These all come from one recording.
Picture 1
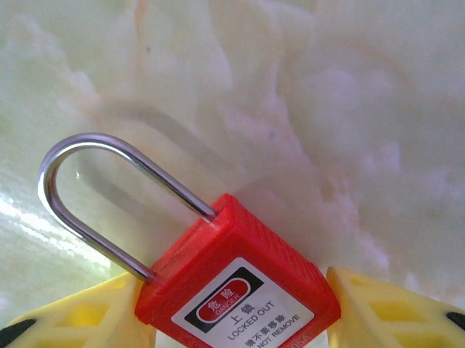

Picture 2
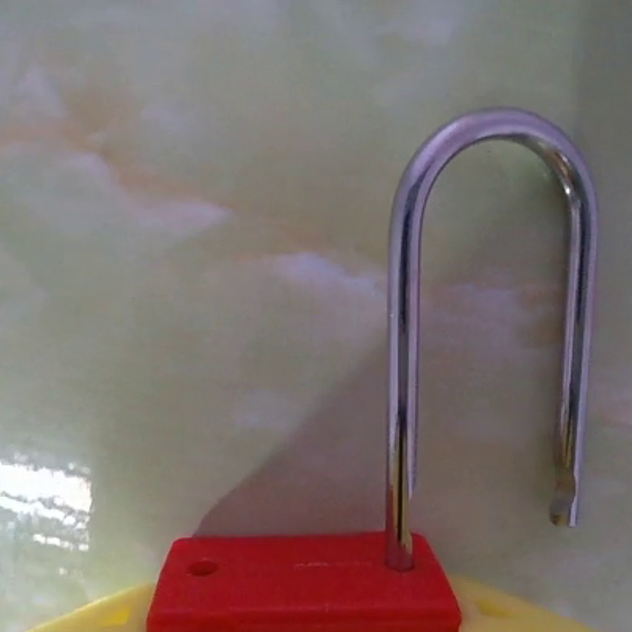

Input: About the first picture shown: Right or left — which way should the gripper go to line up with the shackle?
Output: Left
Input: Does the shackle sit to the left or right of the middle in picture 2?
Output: Right
